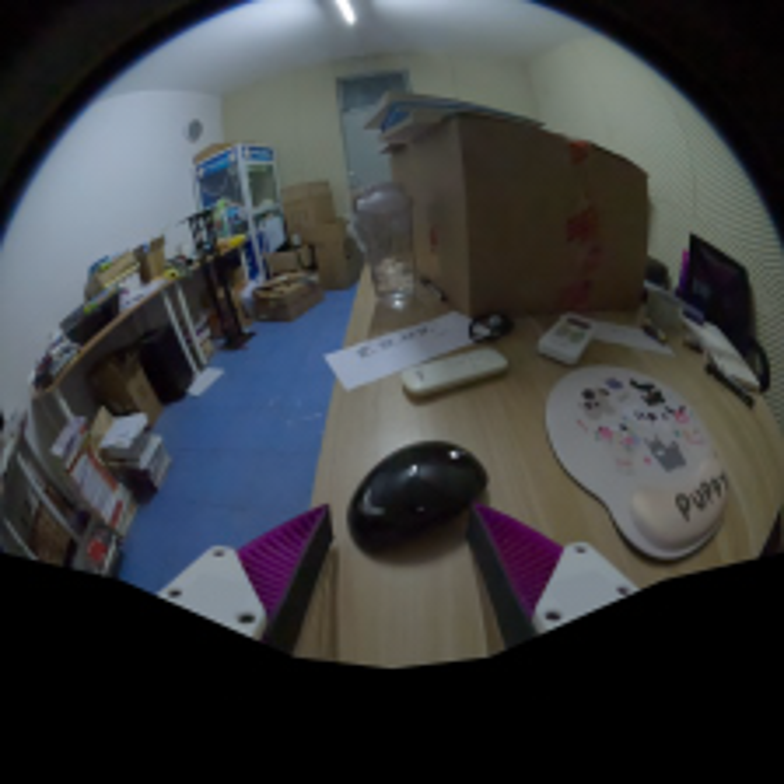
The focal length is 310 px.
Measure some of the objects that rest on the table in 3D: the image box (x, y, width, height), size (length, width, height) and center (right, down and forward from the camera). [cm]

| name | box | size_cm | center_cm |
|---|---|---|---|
| black computer mouse | [346, 441, 140, 109] | [10.1, 5.6, 3.3] | [1.6, 7.1, 20.5] |

